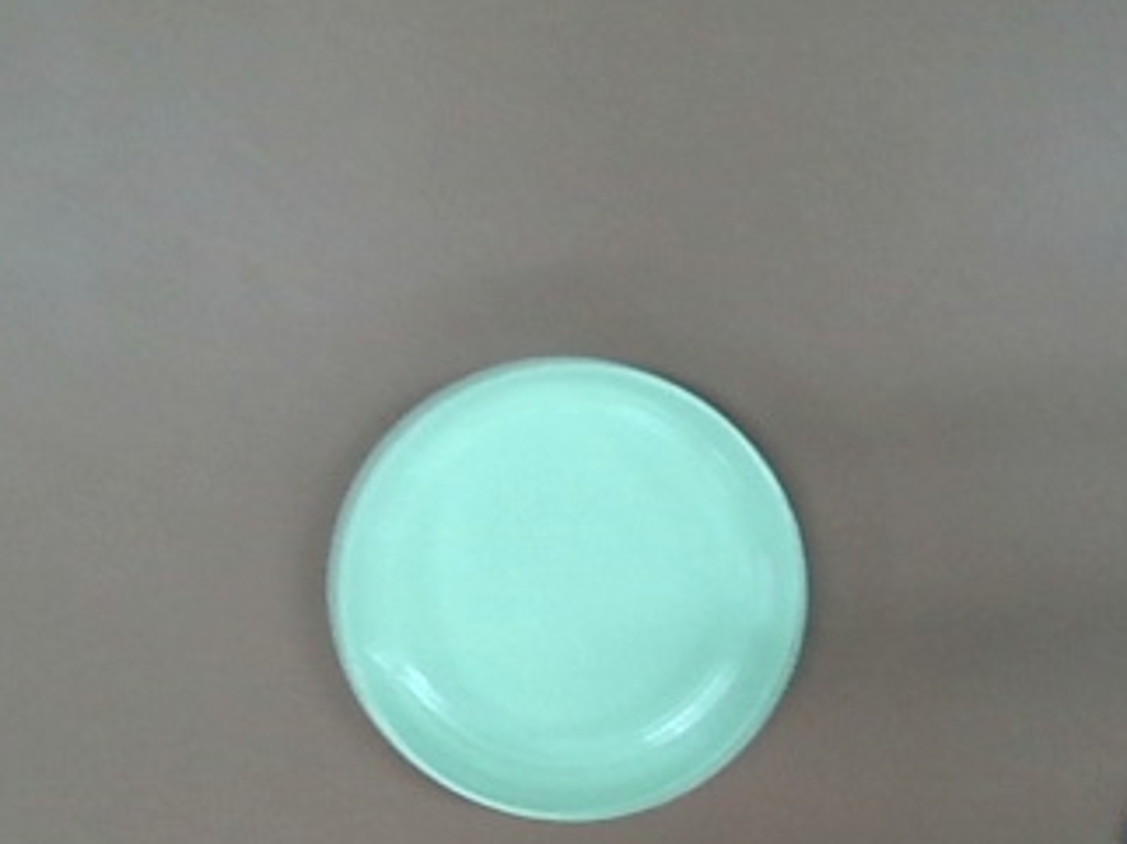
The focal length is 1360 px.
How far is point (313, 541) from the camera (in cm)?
59.5
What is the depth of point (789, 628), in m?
0.584
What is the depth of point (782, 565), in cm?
58.2
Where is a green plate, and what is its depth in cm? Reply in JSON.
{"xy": [565, 565], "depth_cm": 59.8}
